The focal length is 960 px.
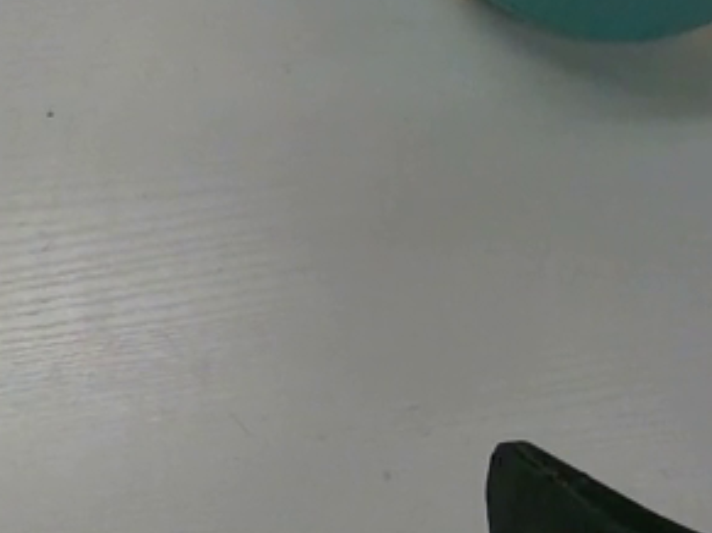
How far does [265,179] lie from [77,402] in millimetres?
106

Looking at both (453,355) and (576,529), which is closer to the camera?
(576,529)

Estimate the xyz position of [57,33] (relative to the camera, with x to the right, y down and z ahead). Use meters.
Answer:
(-0.115, -0.090, 0.364)

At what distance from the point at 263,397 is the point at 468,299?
8.1cm

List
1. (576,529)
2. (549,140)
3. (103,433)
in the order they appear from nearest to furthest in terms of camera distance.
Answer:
(576,529), (103,433), (549,140)

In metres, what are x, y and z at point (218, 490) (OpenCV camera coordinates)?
(-0.047, 0.076, 0.320)

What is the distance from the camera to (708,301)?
35.6cm

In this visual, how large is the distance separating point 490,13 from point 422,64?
0.113 feet

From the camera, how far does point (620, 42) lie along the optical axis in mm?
361

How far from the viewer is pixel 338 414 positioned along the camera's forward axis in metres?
0.331

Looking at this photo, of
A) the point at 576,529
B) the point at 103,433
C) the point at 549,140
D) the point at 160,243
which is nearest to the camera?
the point at 576,529

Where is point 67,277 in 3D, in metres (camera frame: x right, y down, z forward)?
(-0.104, 0.004, 0.336)

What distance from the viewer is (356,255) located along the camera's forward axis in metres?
0.349

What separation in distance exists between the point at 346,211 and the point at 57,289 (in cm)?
10.8

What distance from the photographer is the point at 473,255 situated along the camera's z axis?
0.353m

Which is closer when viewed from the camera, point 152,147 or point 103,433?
point 103,433

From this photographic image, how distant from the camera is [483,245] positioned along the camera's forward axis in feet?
1.163

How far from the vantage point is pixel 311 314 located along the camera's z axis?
0.341 metres

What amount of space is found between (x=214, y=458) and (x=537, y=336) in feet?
0.397

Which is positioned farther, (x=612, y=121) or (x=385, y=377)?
(x=612, y=121)

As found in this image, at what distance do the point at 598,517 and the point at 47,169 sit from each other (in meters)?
0.283

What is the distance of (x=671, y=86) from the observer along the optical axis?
0.380 meters

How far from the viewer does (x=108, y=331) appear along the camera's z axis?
33.2 cm
